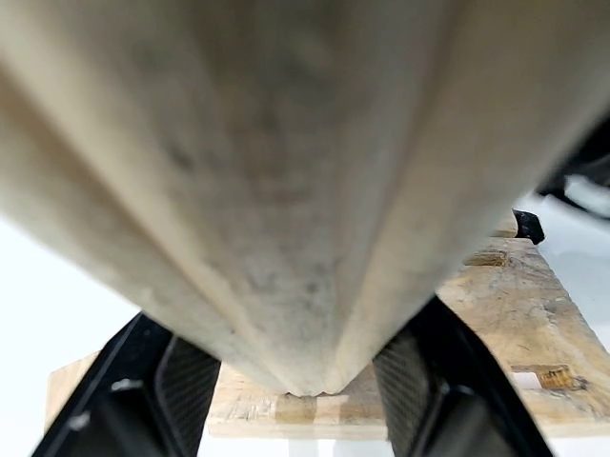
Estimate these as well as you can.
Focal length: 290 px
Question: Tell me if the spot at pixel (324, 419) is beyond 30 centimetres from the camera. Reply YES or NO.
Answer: NO

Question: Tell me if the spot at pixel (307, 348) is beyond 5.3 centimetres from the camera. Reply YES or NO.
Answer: YES

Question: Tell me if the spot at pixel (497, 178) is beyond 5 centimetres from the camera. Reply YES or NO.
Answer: NO

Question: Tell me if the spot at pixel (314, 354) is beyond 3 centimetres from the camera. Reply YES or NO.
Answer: YES

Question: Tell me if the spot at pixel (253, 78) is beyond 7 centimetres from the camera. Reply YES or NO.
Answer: NO

